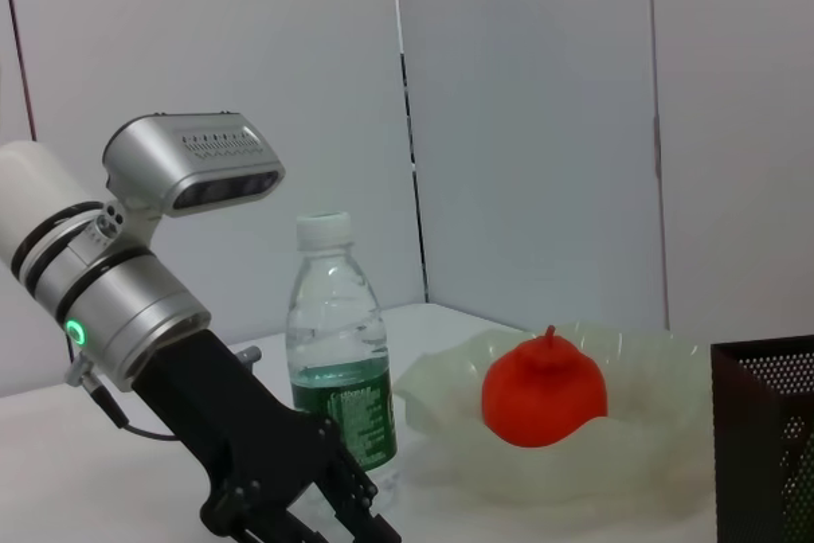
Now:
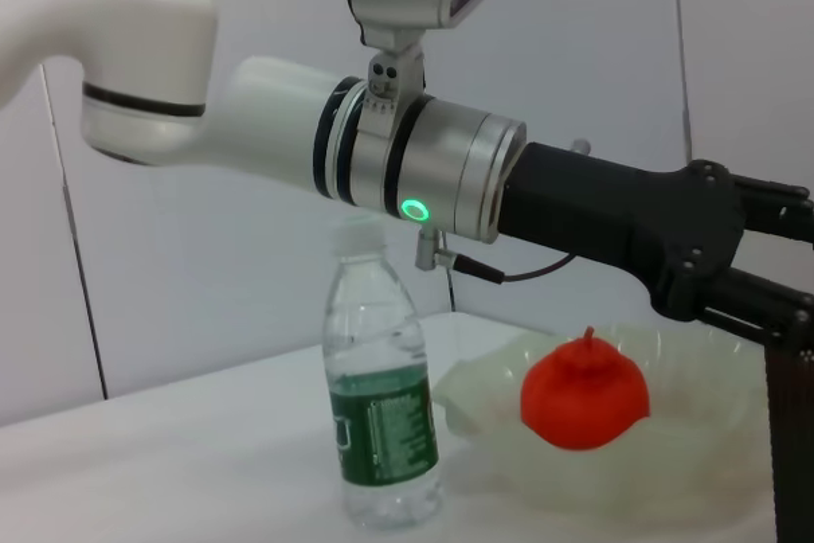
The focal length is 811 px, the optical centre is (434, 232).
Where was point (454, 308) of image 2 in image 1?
[427, 299]
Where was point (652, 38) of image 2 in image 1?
[623, 43]
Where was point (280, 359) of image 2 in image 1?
hidden
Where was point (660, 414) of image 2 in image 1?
[615, 412]
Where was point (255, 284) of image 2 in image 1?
[226, 270]
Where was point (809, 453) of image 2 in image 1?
[747, 458]
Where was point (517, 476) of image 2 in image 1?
[472, 470]
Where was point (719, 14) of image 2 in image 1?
[688, 23]
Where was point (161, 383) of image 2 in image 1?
hidden
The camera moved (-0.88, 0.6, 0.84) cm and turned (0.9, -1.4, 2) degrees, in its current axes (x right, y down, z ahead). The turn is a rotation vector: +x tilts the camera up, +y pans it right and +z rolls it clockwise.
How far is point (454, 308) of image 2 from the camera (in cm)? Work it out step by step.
Same point in image 1: (427, 299)
Lens distortion: small
Corrected for the turn = (427, 299) rotated by (-0.9, 1.4, -2) degrees = (449, 312)
Disparity in x = 449 - 454 = -5 px, too small to triangulate
Depth by eye: about 100.0 cm
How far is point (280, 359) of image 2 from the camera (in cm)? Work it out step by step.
Same point in image 1: hidden, so can't triangulate
Depth by eye: about 87.7 cm
